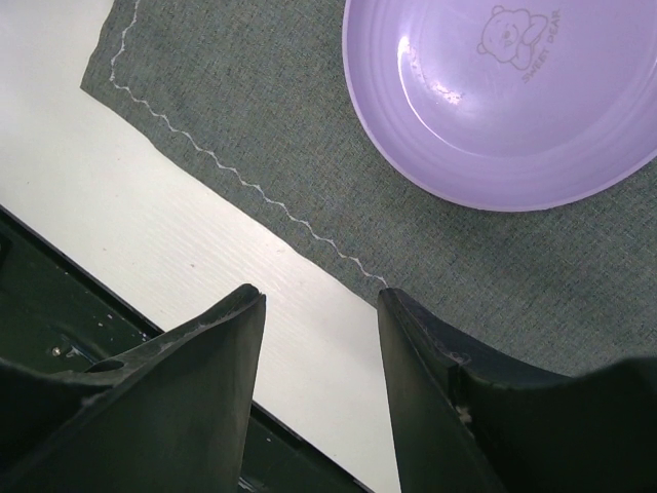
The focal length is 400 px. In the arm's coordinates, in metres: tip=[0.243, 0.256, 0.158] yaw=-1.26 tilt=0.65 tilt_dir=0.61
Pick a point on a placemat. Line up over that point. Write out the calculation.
Placemat: at (231, 84)
Where the gripper would land: (367, 220)
Gap right in the picture ≈ -0.098 m
Gap up in the picture ≈ 0.093 m
Picture right, in the arm's axes = (cos(yaw), sin(yaw)) = (cos(-1.26), sin(-1.26)) = (0.306, -0.952)
Picture up, in the arm's axes = (-sin(yaw), cos(yaw)) = (0.952, 0.306)
Move = gap right · picture right + gap up · picture up = -0.098 · (0.306, -0.952) + 0.093 · (0.952, 0.306) = (0.059, 0.122) m
New position = tip + move = (0.243, 0.256) + (0.059, 0.122) = (0.302, 0.378) m
Distance to move = √(0.059² + 0.122²) = 0.136 m
Already lined up (within 0.02 m)? 0.136 ≥ 0.02, so no
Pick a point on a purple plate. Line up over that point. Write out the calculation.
Purple plate: at (514, 105)
Where the gripper would land: (367, 220)
Gap right in the picture ≈ 0.089 m
Gap up in the picture ≈ 0.078 m
Picture right, in the arm's axes = (cos(yaw), sin(yaw)) = (cos(-1.26), sin(-1.26)) = (0.306, -0.952)
Picture up, in the arm's axes = (-sin(yaw), cos(yaw)) = (0.952, 0.306)
Move = gap right · picture right + gap up · picture up = 0.089 · (0.306, -0.952) + 0.078 · (0.952, 0.306) = (0.101, -0.061) m
New position = tip + move = (0.243, 0.256) + (0.101, -0.061) = (0.344, 0.195) m
Distance to move = √(0.101² + (-0.061)²) = 0.118 m
Already lined up (within 0.02 m)? 0.118 ≥ 0.02, so no
